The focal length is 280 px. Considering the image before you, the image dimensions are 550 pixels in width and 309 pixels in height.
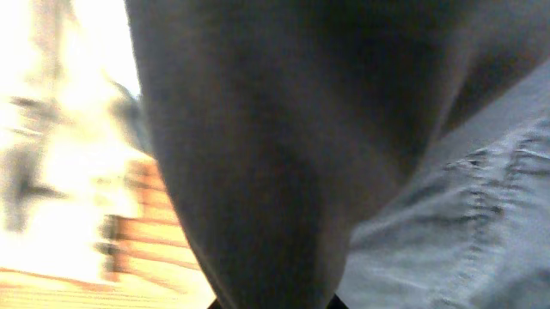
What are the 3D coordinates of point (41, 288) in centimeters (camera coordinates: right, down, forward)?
(-15.1, 8.6, 17.8)

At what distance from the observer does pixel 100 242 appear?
161 millimetres

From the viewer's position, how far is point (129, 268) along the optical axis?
170 millimetres

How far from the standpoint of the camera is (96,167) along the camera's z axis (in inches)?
5.52

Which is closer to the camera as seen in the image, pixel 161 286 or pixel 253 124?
pixel 253 124

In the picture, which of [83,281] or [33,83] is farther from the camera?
[83,281]

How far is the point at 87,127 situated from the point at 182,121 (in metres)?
0.046

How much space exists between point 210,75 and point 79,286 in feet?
0.519

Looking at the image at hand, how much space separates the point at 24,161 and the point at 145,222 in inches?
2.56

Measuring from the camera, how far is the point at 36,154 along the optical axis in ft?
0.417

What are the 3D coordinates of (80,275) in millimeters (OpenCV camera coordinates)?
(-123, 76, 173)

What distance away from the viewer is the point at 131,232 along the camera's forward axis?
16.6 cm

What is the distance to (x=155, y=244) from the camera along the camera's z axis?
0.166m

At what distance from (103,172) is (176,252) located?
0.204 feet

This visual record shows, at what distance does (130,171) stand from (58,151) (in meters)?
0.032

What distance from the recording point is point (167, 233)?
0.164 meters

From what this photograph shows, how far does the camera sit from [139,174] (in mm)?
152

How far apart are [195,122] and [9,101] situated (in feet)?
0.252

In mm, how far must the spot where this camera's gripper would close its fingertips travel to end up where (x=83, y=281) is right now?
152

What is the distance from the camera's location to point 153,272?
0.170 metres

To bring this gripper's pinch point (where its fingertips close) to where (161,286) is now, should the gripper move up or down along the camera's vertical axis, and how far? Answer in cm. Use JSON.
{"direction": "down", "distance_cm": 4.8}

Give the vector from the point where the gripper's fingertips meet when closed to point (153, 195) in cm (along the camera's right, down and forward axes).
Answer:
(-7.0, -1.1, 6.5)

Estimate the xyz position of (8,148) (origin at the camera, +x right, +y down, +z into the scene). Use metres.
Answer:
(-0.118, -0.003, 0.121)

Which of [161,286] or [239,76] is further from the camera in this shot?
[161,286]
